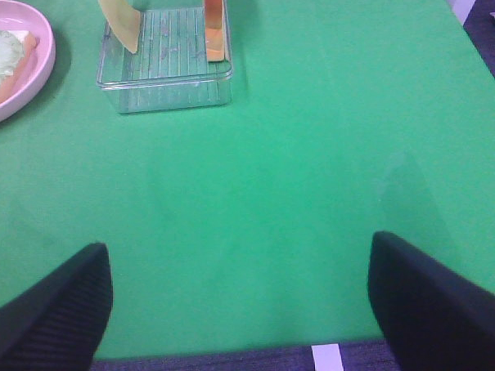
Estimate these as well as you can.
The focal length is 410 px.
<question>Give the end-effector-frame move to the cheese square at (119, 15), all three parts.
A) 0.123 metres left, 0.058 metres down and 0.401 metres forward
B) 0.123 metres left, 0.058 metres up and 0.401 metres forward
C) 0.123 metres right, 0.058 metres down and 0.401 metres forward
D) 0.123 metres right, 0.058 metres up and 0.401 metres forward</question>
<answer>B</answer>
